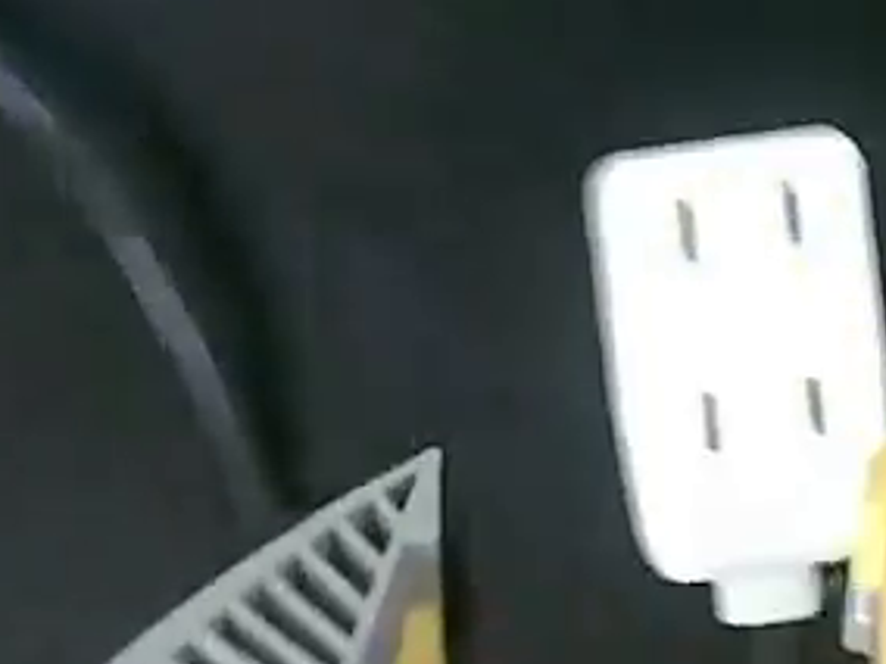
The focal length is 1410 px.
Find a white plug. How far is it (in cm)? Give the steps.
Location: (734, 247)
Endpoints: (722, 141), (776, 621)
Size in the image = sqrt((776 - 722)^2 + (621 - 141)^2) = 483 px
True size: about 5.9 cm
Depth = focal length * true size / size in the image = 1410 * 5.9 / 483 = 17.2 cm
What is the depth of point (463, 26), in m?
0.175
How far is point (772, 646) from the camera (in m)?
0.178
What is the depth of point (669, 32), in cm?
17.6
